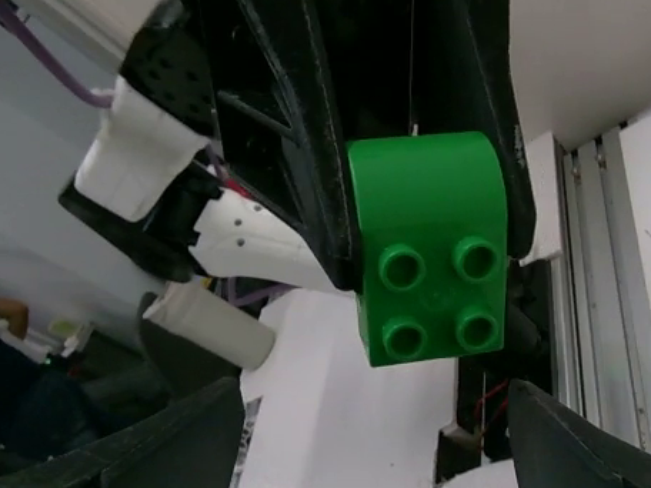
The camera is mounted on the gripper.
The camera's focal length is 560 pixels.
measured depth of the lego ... 4 inches
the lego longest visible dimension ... 2 inches
